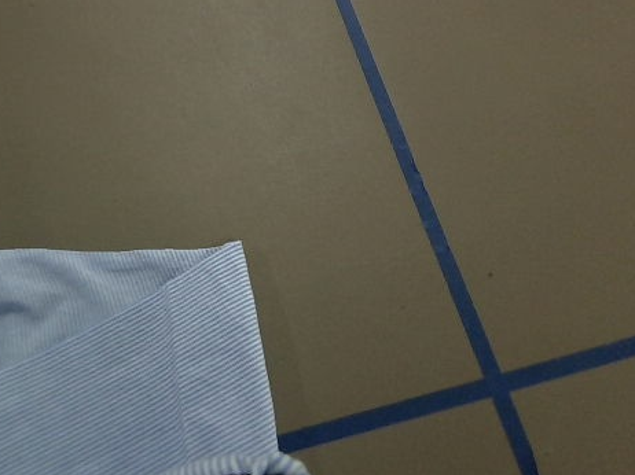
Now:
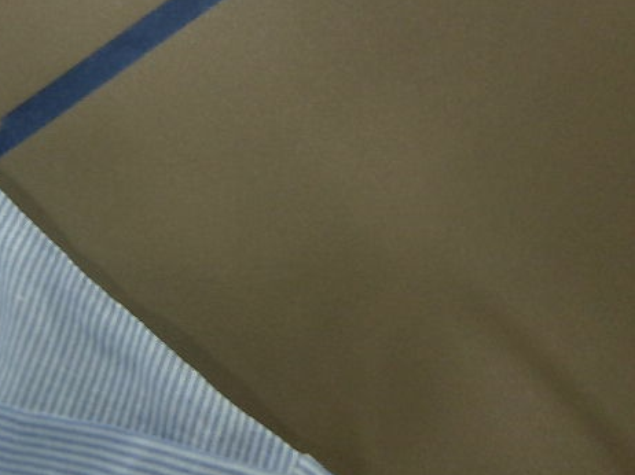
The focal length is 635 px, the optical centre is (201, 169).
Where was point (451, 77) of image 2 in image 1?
out of view
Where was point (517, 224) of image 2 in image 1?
out of view
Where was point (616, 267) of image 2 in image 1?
out of view
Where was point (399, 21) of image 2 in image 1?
out of view
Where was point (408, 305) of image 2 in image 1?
out of view
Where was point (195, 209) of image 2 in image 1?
out of view
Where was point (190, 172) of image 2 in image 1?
out of view
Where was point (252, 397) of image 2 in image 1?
out of view
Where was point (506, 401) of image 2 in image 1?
out of view
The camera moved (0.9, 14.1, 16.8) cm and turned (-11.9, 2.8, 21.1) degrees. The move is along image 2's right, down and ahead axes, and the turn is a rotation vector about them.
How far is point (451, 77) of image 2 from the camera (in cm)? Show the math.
Match in image 1: out of view, so can't triangulate
Depth ≈ 17.7 cm
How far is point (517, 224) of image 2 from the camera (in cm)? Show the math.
Match in image 1: out of view, so can't triangulate
Depth ≈ 16.9 cm
